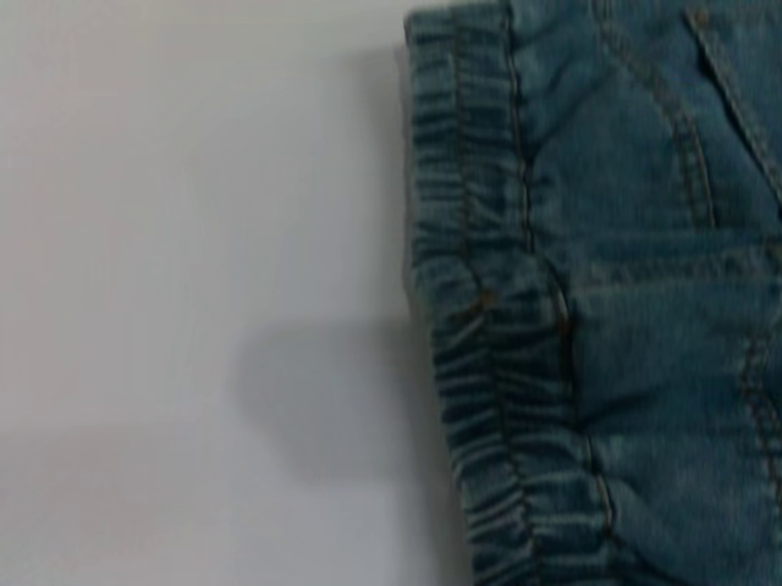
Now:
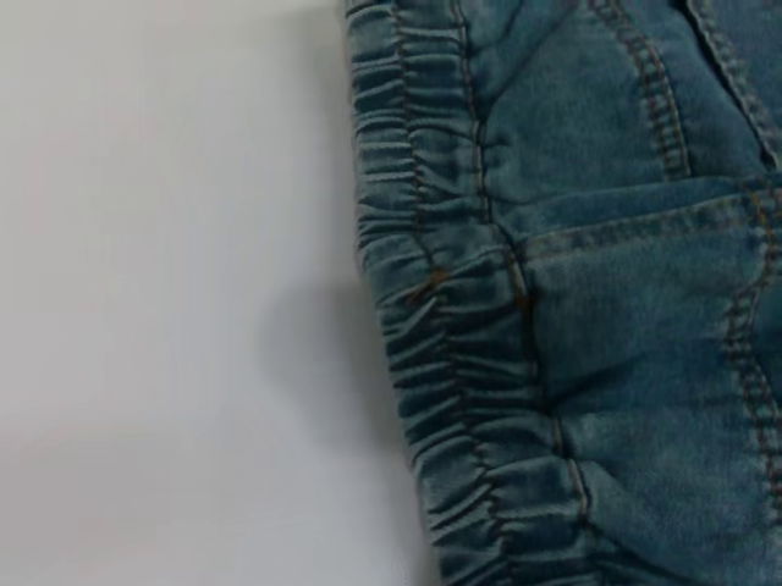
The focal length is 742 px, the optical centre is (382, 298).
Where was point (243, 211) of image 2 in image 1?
[299, 210]
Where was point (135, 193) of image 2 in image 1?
[200, 184]
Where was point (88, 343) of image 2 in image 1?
[150, 317]
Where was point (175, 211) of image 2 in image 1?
[236, 204]
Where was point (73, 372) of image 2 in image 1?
[135, 343]
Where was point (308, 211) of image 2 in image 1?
[359, 215]
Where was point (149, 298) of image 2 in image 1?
[208, 281]
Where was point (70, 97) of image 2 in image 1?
[144, 92]
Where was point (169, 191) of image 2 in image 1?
[231, 185]
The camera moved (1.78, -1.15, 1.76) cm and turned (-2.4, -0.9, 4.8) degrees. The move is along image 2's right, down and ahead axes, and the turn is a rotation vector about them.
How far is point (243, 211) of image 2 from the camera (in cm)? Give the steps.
Match in image 1: (299, 210)
Lens distortion: small
Corrected for the turn = (299, 210) rotated by (2.4, 0.9, -4.8) degrees = (302, 185)
Parallax in x = 302 − 243 = 59 px
Pixels from centre = 302 − 382 = -80 px
Depth = (focal length × move right − pixels from centre × move ahead) / parallax = (742 × 1.78 − (-80) × 1.76) / 59 = (1320.76 − (-140.8)) / 59 = 1461.56 / 59 = 24.8 cm
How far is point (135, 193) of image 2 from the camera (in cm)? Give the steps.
Match in image 1: (200, 184)
Lens distortion: small
Corrected for the turn = (200, 184) rotated by (2.4, 0.9, -4.8) degrees = (201, 168)
Parallax in x = 201 − 135 = 66 px
Pixels from centre = 201 − 382 = -181 px
Depth = (focal length × move right − pixels from centre × move ahead) / parallax = (742 × 1.78 − (-181) × 1.76) / 66 = (1320.76 − (-318.56)) / 66 = 1639.32 / 66 = 24.8 cm
